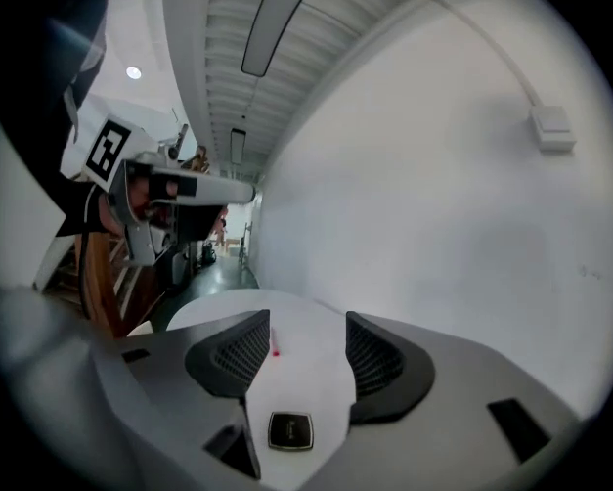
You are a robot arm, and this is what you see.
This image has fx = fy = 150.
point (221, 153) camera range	259 centimetres
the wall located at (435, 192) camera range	29 centimetres
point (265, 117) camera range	158 centimetres
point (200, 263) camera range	294 centimetres
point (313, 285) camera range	81 centimetres
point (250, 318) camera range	8 centimetres
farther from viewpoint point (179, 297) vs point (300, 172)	point (179, 297)
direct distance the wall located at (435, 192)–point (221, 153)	363 centimetres
